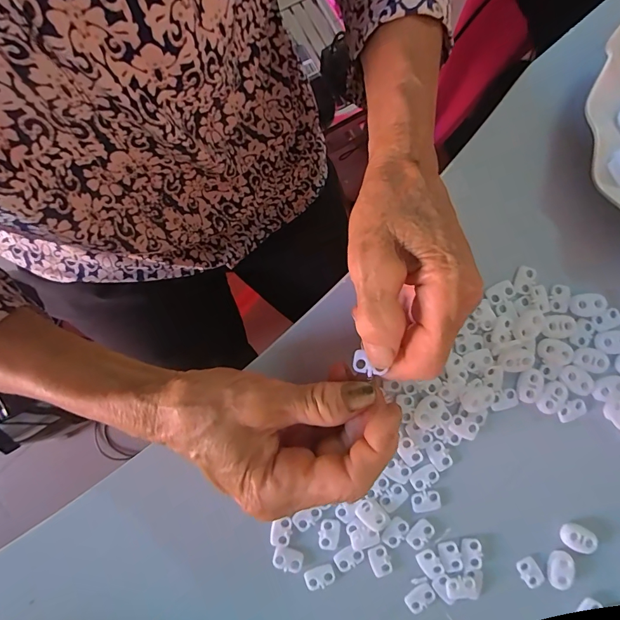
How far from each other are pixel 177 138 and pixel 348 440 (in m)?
0.21

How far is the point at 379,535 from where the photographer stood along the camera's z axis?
24.4 cm

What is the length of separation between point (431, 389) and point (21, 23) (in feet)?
0.89

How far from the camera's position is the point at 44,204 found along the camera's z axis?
230 millimetres

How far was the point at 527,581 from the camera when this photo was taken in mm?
247

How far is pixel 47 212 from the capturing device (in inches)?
9.26

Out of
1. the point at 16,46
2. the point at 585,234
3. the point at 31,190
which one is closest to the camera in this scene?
the point at 16,46

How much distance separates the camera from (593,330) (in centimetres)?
25.4

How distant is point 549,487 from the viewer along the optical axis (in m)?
0.25

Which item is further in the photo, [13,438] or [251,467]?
[13,438]

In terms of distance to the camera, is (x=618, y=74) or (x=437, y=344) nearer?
(x=437, y=344)

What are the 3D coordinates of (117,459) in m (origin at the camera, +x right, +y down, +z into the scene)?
(-0.458, 0.354, 0.928)

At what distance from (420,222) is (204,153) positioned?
6.72 inches

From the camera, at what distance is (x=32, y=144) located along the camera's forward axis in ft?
0.71

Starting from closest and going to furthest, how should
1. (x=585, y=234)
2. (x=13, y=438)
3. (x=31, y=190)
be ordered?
(x=31, y=190), (x=585, y=234), (x=13, y=438)

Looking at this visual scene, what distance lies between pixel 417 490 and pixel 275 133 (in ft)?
0.98

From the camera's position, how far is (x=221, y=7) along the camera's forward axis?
21.8 cm

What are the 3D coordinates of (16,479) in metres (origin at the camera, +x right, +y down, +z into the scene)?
(-0.711, 0.410, 0.946)

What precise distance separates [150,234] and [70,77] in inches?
5.58

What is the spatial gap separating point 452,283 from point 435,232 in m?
0.03

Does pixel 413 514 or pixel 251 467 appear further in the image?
pixel 413 514

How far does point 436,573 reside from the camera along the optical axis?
0.24 m

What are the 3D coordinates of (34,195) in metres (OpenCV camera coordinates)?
(-0.157, -0.065, 0.222)
